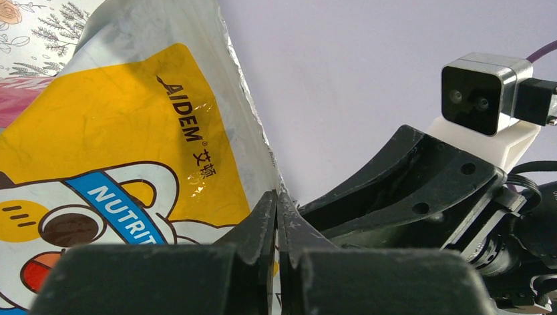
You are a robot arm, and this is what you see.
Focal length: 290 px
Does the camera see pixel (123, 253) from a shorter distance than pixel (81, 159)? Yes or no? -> yes
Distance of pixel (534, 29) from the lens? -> approx. 55.9 cm
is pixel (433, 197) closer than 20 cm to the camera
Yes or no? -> yes
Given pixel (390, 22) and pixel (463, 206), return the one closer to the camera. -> pixel (463, 206)
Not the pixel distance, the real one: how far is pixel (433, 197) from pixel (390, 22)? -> approx. 59.2 cm
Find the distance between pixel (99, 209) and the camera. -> approx. 13.6 cm
